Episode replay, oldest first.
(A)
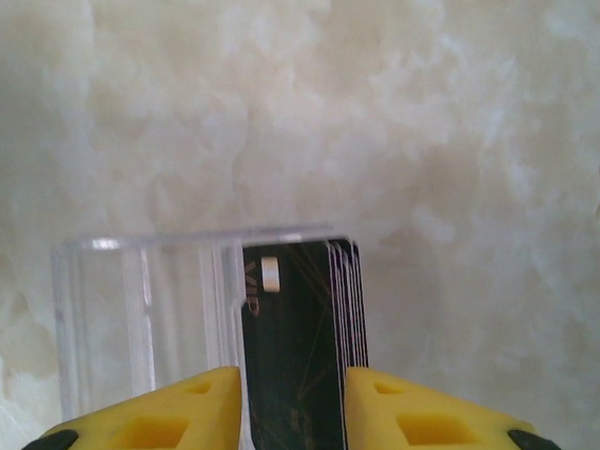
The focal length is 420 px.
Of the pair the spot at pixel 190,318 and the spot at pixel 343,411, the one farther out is the spot at pixel 190,318.
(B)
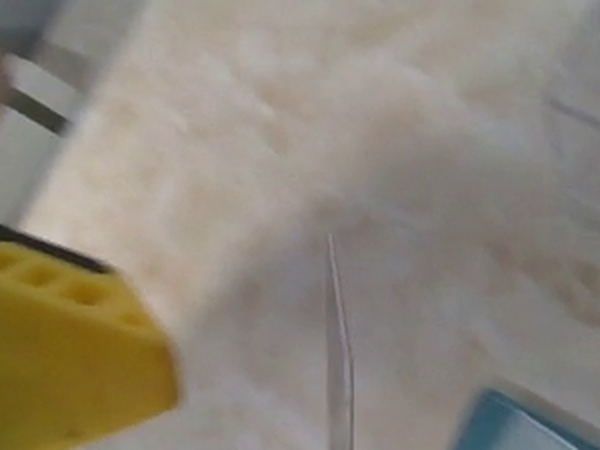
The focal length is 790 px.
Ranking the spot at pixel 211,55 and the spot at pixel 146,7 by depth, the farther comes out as the spot at pixel 146,7.
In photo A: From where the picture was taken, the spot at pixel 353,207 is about 0.210 m away.
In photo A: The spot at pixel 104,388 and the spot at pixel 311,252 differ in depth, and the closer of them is the spot at pixel 311,252.
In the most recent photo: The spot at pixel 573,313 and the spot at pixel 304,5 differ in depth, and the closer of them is the spot at pixel 573,313.
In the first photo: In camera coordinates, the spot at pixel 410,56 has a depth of 0.219 m.
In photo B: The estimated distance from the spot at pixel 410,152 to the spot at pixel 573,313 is 0.110 m.
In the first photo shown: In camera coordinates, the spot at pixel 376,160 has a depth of 0.214 m.
